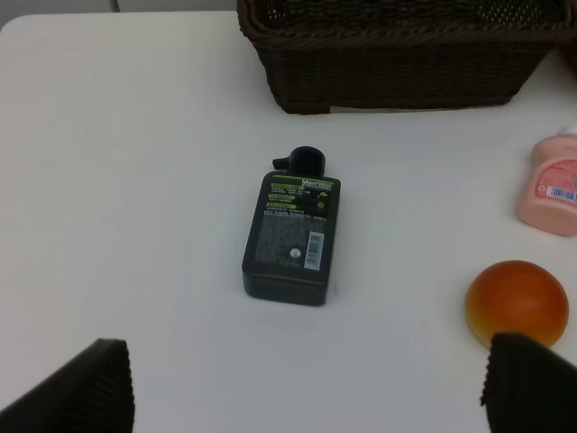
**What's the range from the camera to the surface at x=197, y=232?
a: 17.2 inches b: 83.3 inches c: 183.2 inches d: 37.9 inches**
a

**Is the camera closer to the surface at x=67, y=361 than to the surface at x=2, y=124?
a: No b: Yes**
b

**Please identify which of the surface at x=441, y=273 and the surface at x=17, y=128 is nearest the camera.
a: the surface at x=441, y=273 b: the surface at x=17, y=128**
a

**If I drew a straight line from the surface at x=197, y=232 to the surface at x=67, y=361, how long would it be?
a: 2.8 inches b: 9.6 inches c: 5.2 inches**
c

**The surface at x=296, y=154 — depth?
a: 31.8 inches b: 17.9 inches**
b

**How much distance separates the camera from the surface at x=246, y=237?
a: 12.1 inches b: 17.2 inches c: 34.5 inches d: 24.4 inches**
b

